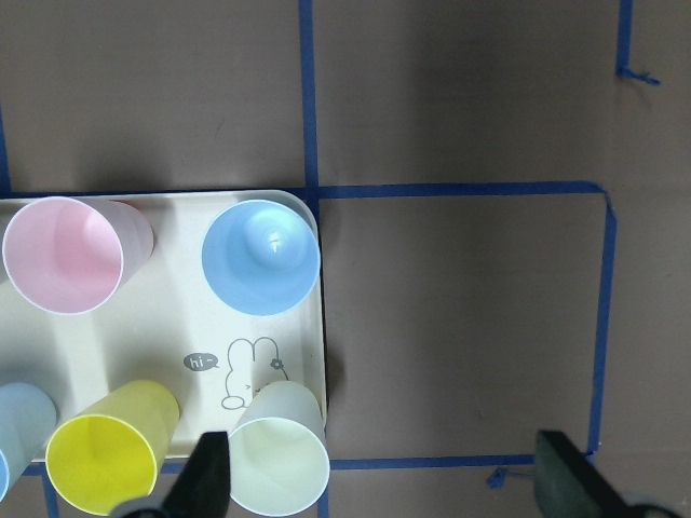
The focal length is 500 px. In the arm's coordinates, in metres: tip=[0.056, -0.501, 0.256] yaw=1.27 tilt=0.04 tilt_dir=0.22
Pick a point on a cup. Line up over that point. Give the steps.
Cup: pixel (70, 250)
Going straight down, the gripper lands at: (359, 286)
Gap right in the picture ~ -0.211 m
Gap up in the picture ~ 0.037 m
Picture right, in the arm's axes = (cos(yaw), sin(yaw)) = (cos(1.27), sin(1.27)) = (0.296, 0.955)
Picture up, in the arm's axes = (-sin(yaw), cos(yaw)) = (-0.955, 0.296)
Move = gap right * picture right + gap up * picture up = -0.211 * (0.296, 0.955) + 0.037 * (-0.955, 0.296) = (-0.098, -0.191) m
New position = tip + move = (0.056, -0.501) + (-0.098, -0.191) = (-0.042, -0.692) m
Length of the move = sqrt((-0.098)**2 + (-0.191)**2) = 0.215 m
Lined up before the move (within 0.02 m)? 0.215 >= 0.02, so no
